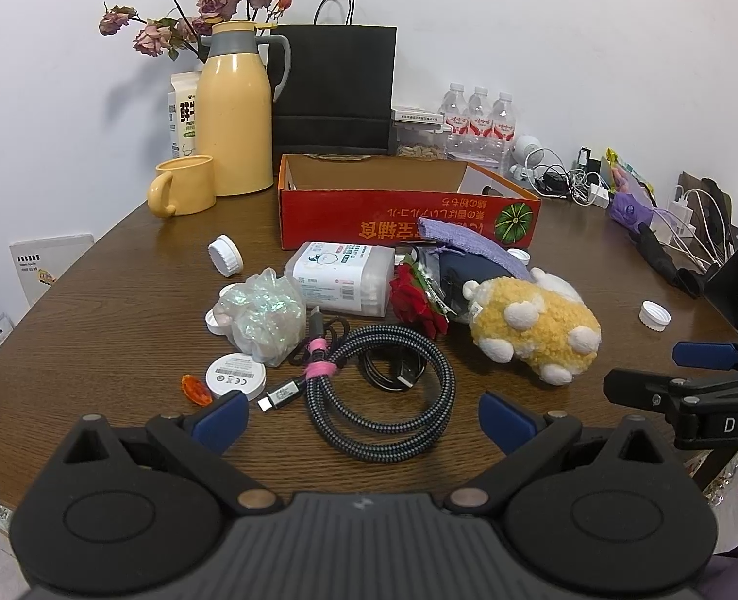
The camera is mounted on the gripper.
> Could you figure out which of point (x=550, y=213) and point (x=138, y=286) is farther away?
Point (x=550, y=213).
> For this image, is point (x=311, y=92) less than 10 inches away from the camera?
No.
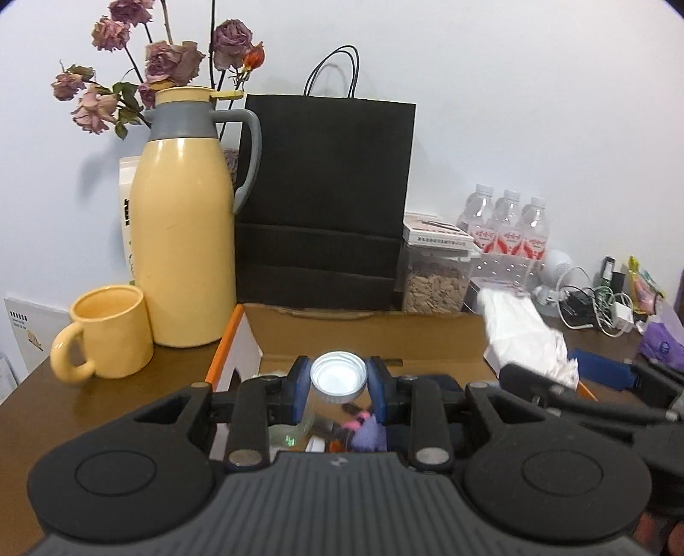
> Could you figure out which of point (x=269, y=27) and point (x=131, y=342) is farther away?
Point (x=269, y=27).
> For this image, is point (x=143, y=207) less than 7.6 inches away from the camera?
No.
